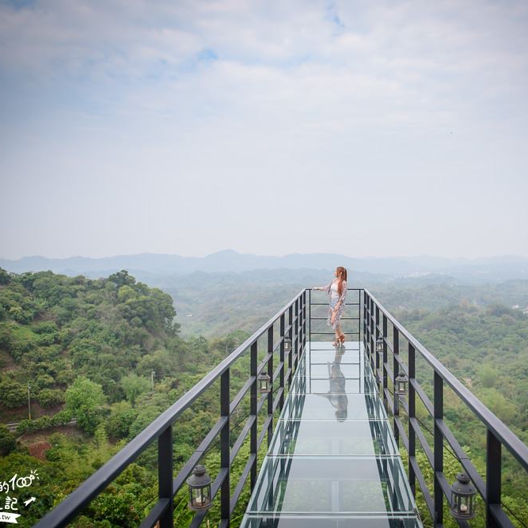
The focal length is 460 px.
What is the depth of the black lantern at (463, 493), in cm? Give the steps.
Edge pixels: (463, 472), (462, 519)
Physical size ≈ 17.8 cm
Size in the image = √((463 − 462)² + (519 − 472)²) = 47 px
Distance = focal length × physical size / size in the image = 460 × 17.8 / 47 = 174.2 cm
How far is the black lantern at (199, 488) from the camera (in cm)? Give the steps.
Edge pixels: (198, 465), (201, 511)
Physical size ≈ 18.1 cm
Size in the image = √((201 − 198)² + (511 − 465)²) = 46 px
Distance = focal length × physical size / size in the image = 460 × 18.1 / 46 = 181.0 cm
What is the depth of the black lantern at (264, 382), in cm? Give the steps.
Edge pixels: (263, 371), (264, 394)
Physical size ≈ 17.2 cm
Size in the image = √((264 − 263)² + (394 − 371)²) = 23 px
Distance = focal length × physical size / size in the image = 460 × 17.2 / 23 = 344.0 cm
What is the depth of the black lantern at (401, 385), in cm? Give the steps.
Edge pixels: (401, 371), (400, 395)
Physical size ≈ 18.4 cm
Size in the image = √((401 − 400)² + (395 − 371)²) = 24 px
Distance = focal length × physical size / size in the image = 460 × 18.4 / 24 = 352.7 cm
